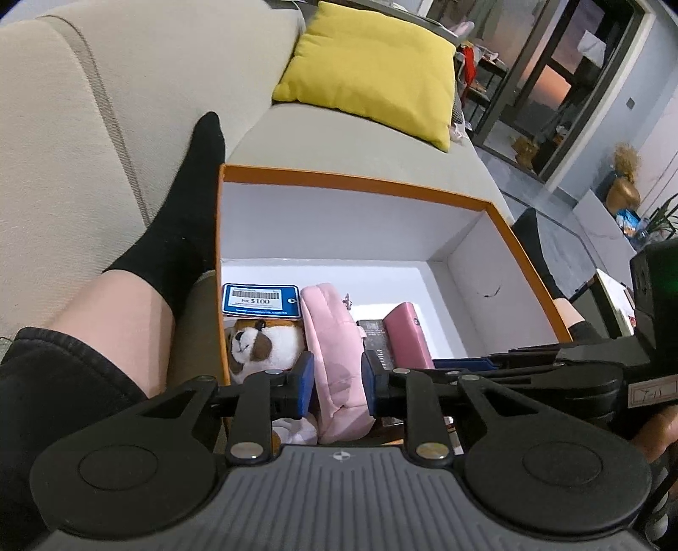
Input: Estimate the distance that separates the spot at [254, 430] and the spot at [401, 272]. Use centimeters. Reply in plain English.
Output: The distance from the spot at [254, 430] to the spot at [401, 272] is 32.6 cm.
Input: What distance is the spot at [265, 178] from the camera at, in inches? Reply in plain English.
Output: From where the picture was taken, the spot at [265, 178] is about 9.4 in away.
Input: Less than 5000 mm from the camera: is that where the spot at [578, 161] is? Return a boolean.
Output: True
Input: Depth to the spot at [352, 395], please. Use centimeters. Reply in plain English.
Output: The camera sees the spot at [352, 395] at a depth of 17.3 cm.
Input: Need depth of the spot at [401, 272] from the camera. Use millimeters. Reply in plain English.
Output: The depth of the spot at [401, 272] is 377 mm.
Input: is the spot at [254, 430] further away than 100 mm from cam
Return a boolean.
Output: False
